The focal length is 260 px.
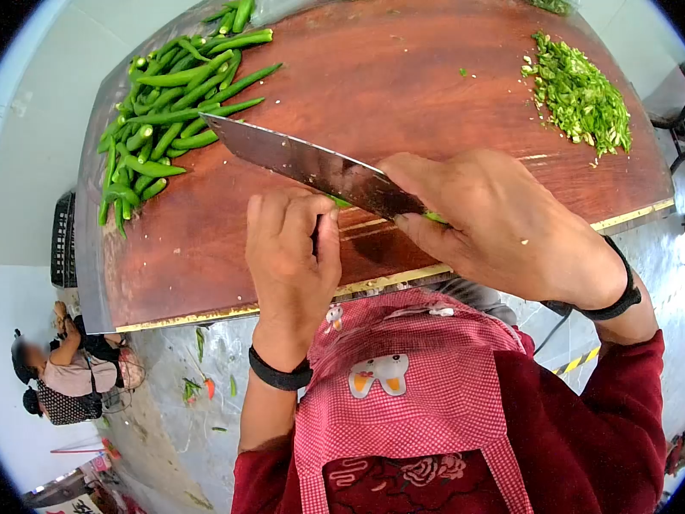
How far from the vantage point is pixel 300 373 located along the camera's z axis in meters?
0.23

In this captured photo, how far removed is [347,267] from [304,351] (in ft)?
0.28

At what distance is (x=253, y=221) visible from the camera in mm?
199

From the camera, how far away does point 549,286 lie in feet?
0.30

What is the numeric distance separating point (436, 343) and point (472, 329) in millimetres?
49

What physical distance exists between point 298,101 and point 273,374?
0.28 metres

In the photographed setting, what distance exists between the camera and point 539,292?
97 millimetres

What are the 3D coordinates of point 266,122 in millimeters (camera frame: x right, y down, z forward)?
(-86, -151, 259)

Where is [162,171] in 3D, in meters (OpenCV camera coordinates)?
(-0.212, -0.101, 0.246)

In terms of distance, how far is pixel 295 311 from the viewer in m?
0.20

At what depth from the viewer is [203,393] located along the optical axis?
1101 millimetres

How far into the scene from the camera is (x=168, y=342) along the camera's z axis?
112.0 centimetres

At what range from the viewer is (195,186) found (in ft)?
0.90

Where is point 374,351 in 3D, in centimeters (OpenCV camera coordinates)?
(3.9, 11.6, 30.8)

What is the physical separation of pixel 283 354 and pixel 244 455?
0.16 meters

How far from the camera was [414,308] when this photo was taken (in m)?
0.33

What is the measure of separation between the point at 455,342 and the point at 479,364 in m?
0.06

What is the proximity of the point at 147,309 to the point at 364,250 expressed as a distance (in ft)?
1.02
